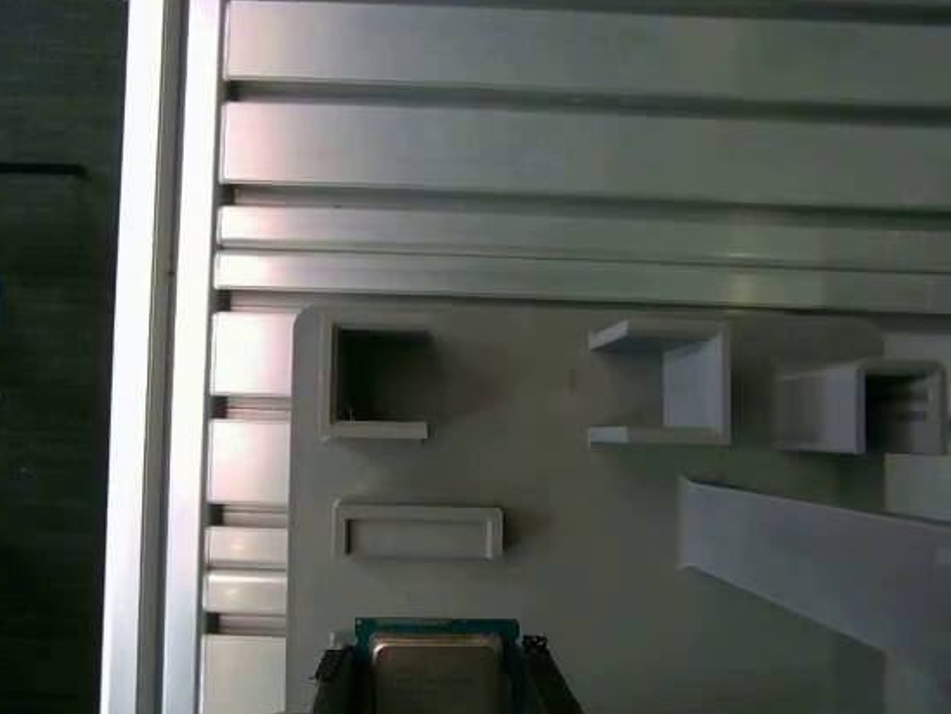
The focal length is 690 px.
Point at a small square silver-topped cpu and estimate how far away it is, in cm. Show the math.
Location: (440, 704)
Edges: (373, 705), (506, 705)
Apparent size = 506 − 373 = 133 px
True size ≈ 2.9 cm
Depth = focal length × true size ÷ apparent size = 690 × 2.9 ÷ 133 = 15.0 cm
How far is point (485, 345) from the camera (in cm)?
25.0
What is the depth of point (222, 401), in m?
0.26
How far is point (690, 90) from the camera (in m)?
0.26
